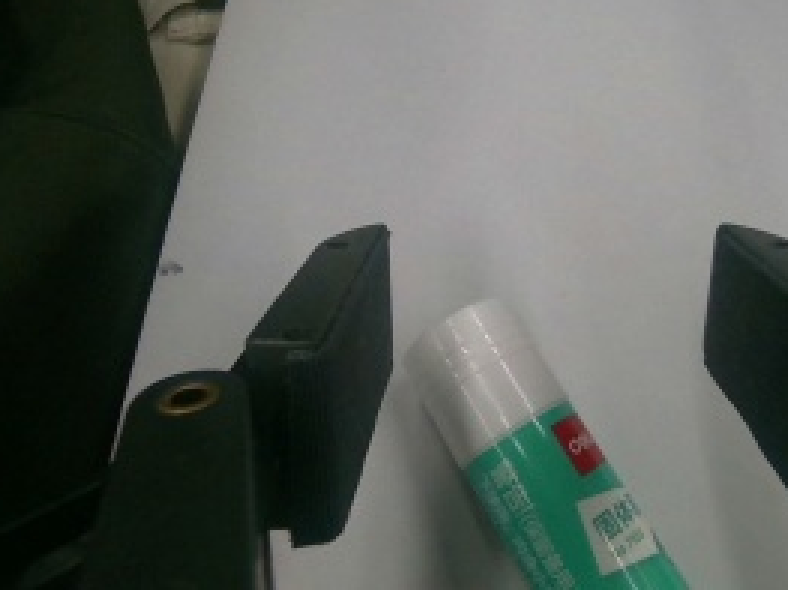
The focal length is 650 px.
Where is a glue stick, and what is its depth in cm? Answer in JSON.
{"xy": [552, 468], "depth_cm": 12.1}
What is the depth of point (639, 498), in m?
0.14
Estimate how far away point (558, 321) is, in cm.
15.9
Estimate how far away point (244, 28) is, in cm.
19.1
